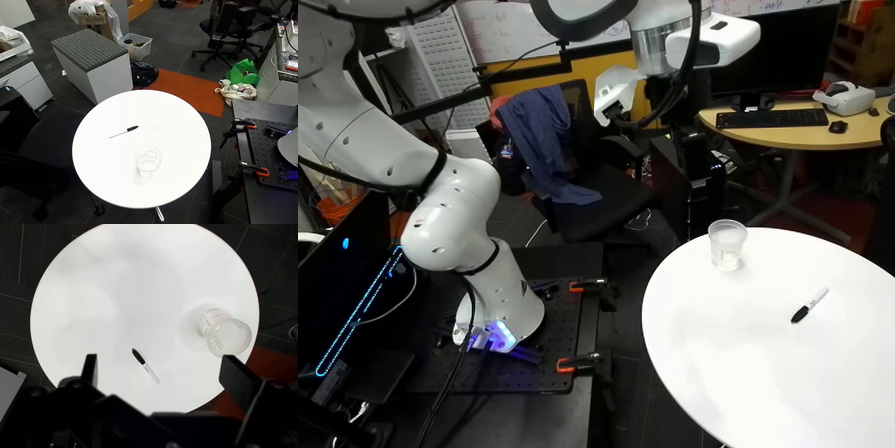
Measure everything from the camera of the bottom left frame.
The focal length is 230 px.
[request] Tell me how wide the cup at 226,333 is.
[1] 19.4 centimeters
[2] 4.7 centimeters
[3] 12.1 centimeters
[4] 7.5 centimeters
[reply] 3
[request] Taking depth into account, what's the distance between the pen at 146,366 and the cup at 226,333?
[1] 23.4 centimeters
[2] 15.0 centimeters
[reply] 1
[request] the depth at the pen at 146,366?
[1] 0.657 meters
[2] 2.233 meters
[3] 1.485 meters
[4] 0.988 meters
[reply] 1
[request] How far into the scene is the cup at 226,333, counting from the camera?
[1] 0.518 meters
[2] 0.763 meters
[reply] 1
